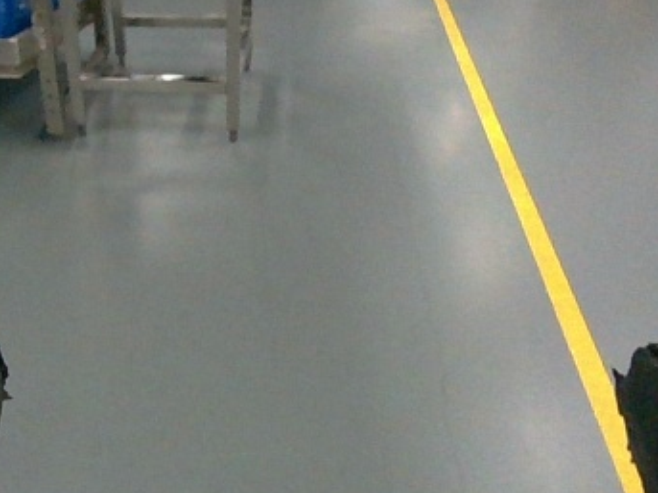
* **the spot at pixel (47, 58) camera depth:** 208.2 centimeters
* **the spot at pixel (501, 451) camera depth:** 139.7 centimeters
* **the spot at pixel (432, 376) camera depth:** 153.3 centimeters
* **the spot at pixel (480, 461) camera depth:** 137.6 centimeters
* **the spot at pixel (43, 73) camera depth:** 210.6 centimeters
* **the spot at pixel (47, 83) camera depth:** 212.6 centimeters
